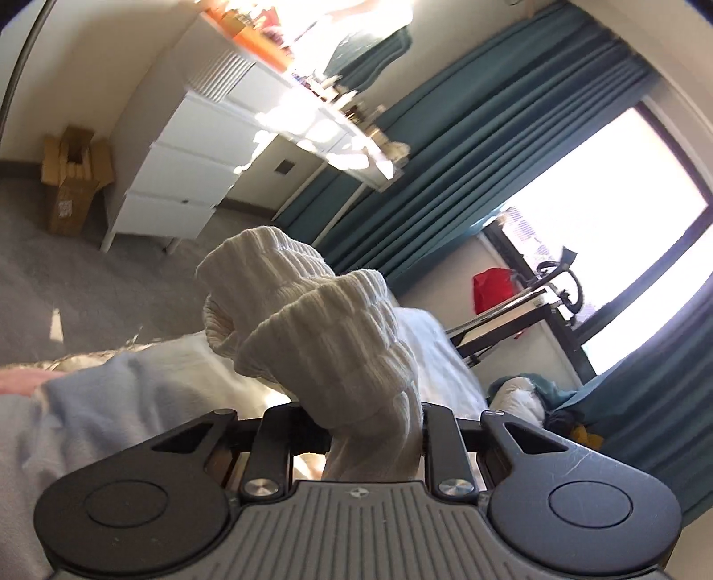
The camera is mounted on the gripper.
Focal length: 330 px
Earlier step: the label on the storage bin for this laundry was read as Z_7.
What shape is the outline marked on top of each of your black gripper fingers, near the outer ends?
Oval
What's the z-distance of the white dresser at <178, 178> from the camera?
840 millimeters
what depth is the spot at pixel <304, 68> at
1041 millimeters
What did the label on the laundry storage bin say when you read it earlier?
The label on the storage bin read Z_7.
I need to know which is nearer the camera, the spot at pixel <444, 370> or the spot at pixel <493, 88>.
the spot at pixel <444, 370>
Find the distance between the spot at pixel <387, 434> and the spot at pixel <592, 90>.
2104 millimeters
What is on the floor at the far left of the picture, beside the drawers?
An open cardboard box
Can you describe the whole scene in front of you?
I'm in a tilted view of a room with a bed or similar surface covered in pale fabric, and a bunched, ribbed cream-coloured cloth is between my gripper fingers. Behind it are a white chest of drawers with clutter on top, a grey floor, and long teal curtains. Bright light comes in through a large window on the right.
